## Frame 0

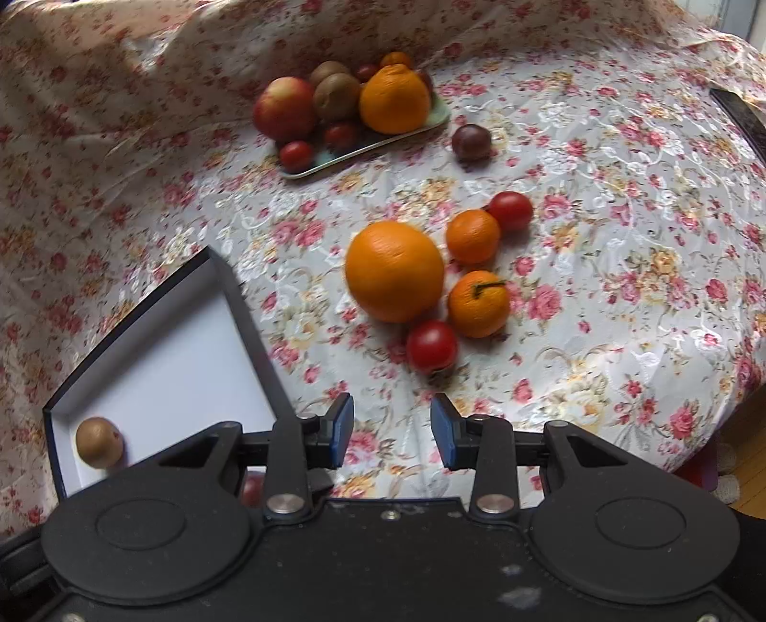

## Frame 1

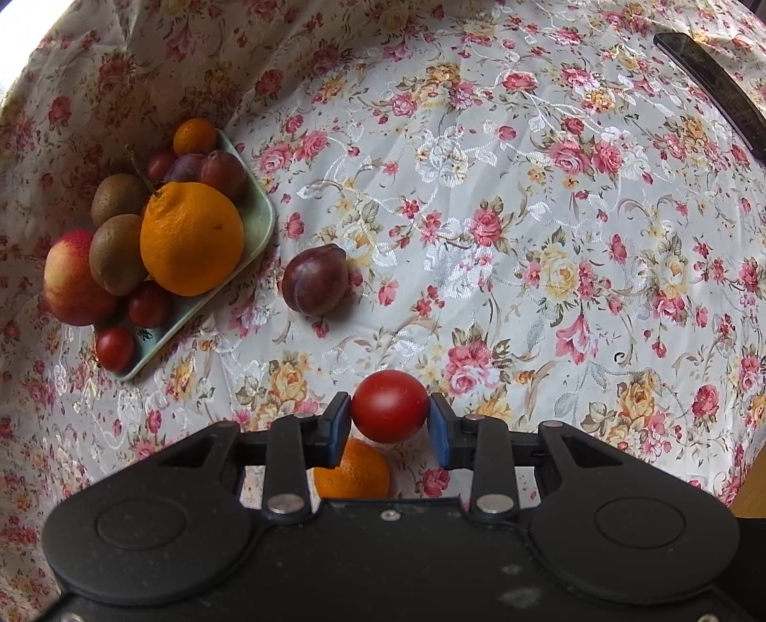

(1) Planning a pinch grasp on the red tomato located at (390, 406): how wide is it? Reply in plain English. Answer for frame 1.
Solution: The red tomato located at (390, 406): about 29 millimeters.
